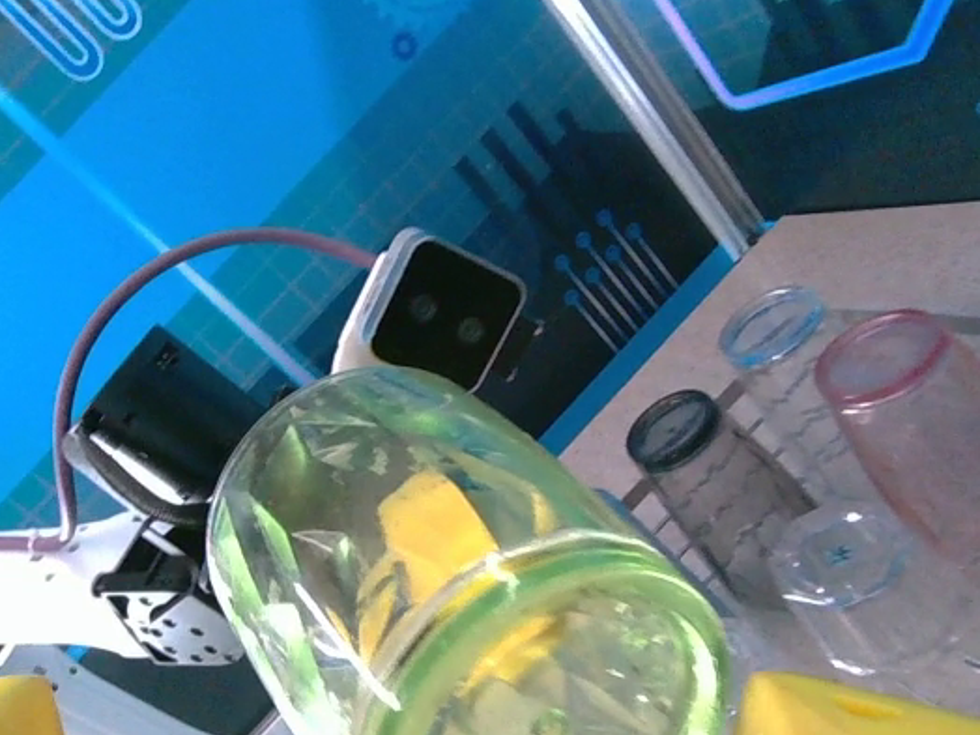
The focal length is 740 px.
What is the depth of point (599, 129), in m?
0.839
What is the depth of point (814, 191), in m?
0.770
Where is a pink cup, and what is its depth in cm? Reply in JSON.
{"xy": [906, 397], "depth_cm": 34.5}
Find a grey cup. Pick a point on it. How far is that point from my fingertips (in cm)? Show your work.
Where the fingertips would meet: pixel (395, 711), depth ≈ 9.3 cm
Grey cup: pixel (681, 434), depth ≈ 43.6 cm
Forward = object depth − fingertip depth = 43.6 − 9.3 = 34.3 cm
Right of the fingertips ≈ 17.6 cm
Down from the fingertips ≈ -3.7 cm
Distance = √(forward² + right² + down²) = √(34.3² + 17.6² + (-3.7)²) = 38.7 cm
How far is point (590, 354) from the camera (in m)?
0.901
